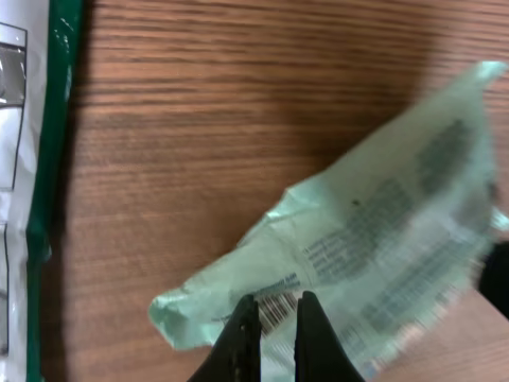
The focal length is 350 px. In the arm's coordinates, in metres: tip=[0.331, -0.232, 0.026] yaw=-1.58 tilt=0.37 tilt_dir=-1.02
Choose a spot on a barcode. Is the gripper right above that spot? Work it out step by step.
Barcode: at (277, 306)
Going straight down, the gripper lands at: (276, 313)
Gap right in the image: about 0.000 m
Gap up in the image: about 0.002 m
Image right, in the arm's axes = (cos(yaw), sin(yaw)) = (cos(-1.58), sin(-1.58)) = (-0.009, -1.000)
Image up, in the arm's axes = (-sin(yaw), cos(yaw)) = (1.000, -0.009)
Move = gap right * image right + gap up * image up = 0.000 * (-0.009, -1.000) + 0.002 * (1.000, -0.009) = (0.002, 0.000) m
Target = tip + move = (0.331, -0.232) + (0.002, 0.000) = (0.333, -0.232) m
Distance to move = sqrt(0.002^2 + 0.000^2) = 0.002 m
Lined up (within 0.02 m)? 0.002 < 0.02, so yes
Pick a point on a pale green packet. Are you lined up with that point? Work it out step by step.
Pale green packet: at (374, 235)
Going straight down, the gripper lands at: (276, 313)
Gap right in the image: about 0.030 m
Gap up in the image: about 0.018 m
Image right, in the arm's axes = (cos(yaw), sin(yaw)) = (cos(-1.58), sin(-1.58)) = (-0.009, -1.000)
Image up, in the arm's axes = (-sin(yaw), cos(yaw)) = (1.000, -0.009)
Move = gap right * image right + gap up * image up = 0.030 * (-0.009, -1.000) + 0.018 * (1.000, -0.009) = (0.018, -0.030) m
Target = tip + move = (0.331, -0.232) + (0.018, -0.030) = (0.349, -0.262) m
Distance to move = sqrt(0.018^2 + (-0.030)^2) = 0.035 m
Lined up (within 0.02 m)? 0.035 >= 0.02, so no
